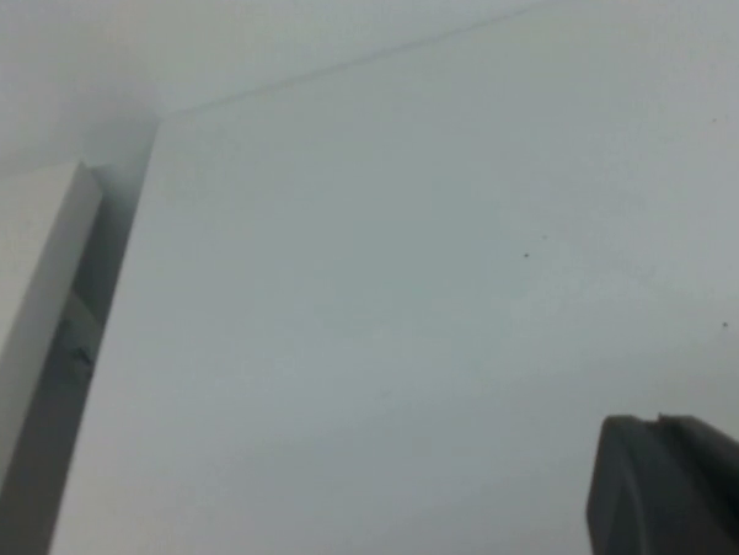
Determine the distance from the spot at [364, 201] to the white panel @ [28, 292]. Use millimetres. About 219 mm.
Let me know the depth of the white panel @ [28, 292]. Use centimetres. About 47.4 cm.
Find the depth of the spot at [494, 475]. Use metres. About 0.281 m.
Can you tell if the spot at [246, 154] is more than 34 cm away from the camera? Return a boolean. True
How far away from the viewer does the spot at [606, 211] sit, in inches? About 14.4 in.
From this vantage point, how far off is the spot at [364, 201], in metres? About 0.449 m.
